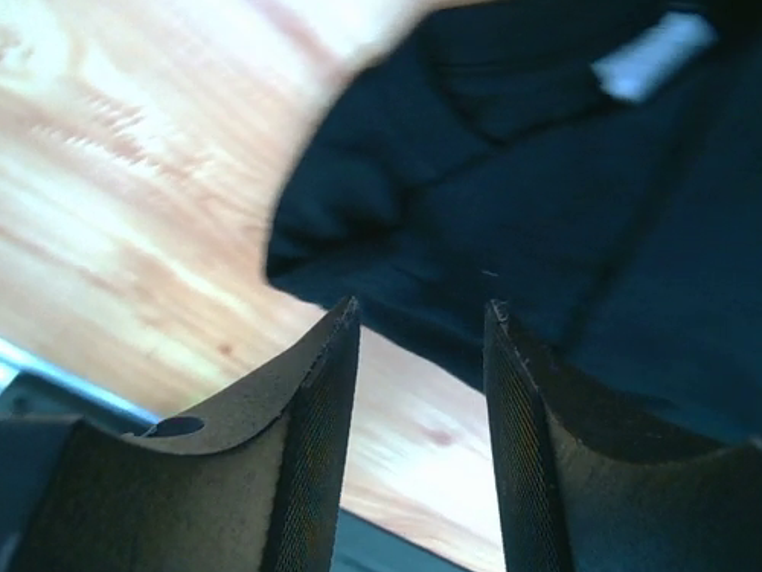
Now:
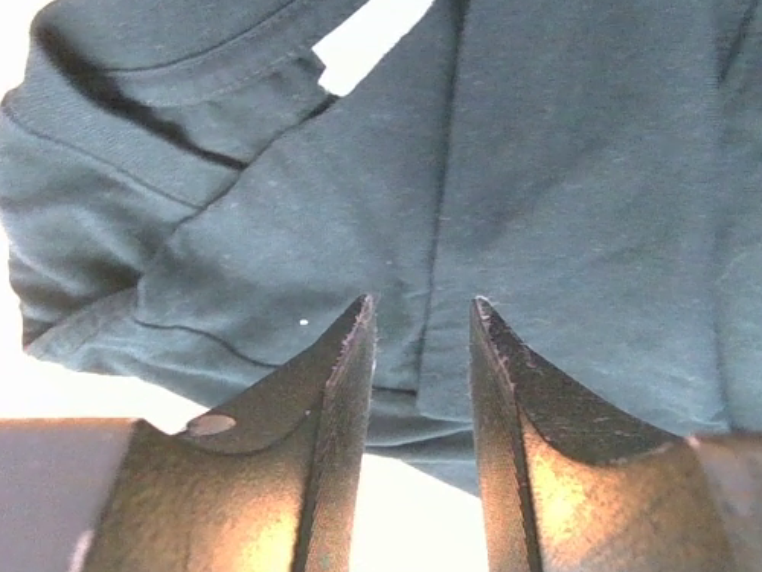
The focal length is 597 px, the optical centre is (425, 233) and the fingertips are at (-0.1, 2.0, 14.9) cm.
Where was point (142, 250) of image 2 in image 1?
[399, 206]
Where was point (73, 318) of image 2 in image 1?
[329, 256]
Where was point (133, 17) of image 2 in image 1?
[488, 29]
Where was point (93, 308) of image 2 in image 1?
[347, 250]
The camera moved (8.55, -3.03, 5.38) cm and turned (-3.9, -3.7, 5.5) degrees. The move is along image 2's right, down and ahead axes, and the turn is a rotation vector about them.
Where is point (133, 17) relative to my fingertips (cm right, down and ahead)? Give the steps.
In image 1: (488, 29)
Lens distortion: small
With the camera's turn undone = (488, 29) rotated by (3.9, 3.7, -5.5) degrees = (507, -27)
Disparity in x = 507 - 133 = 374 px
Pixels from centre = 507 - 425 = 82 px
Depth = (focal length · move right - pixels from centre · move ahead) / disparity = (597 · 8.55 - 82 · 5.38) / 374 = (5104.35 - 441.16) / 374 = 4663.19 / 374 = 12.5 cm
Right of the camera = (x - centre x) · depth / focal length = (133 - 425) · 12.5 / 597 = -6.1 cm
Down from the camera = (y - centre y) · depth / focal length = (17 - 233) · 12.5 / 597 = -4.5 cm
Offset = (right, down, depth) - fingertips = (-6.1, -4.5, 12.5) - (-0.1, 2.0, 14.9) = (-6.0, -6.5, -2.4) cm
Between the fingers? no
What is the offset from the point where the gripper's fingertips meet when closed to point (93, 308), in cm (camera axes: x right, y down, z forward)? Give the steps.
In image 1: (347, 250)
Lens distortion: small
With the camera's turn undone = (347, 250) rotated by (3.9, 3.7, -5.5) degrees = (386, 215)
Disparity in x = 386 - 93 = 293 px
Pixels from centre = 386 - 425 = -39 px
Depth = (focal length · move right - pixels from centre · move ahead) / disparity = (597 · 8.55 - (-39) · 5.38) / 293 = (5104.35 - (-209.82)) / 293 = 5314.17 / 293 = 18.1 cm
Right of the camera = (x - centre x) · depth / focal length = (93 - 425) · 18.1 / 597 = -10.1 cm
Down from the camera = (y - centre y) · depth / focal length = (308 - 233) · 18.1 / 597 = 2.3 cm
Offset = (right, down, depth) - fingertips = (-10.1, 2.3, 18.1) - (-0.1, 2.0, 14.9) = (-10.0, 0.3, 3.2) cm
Between the fingers? no
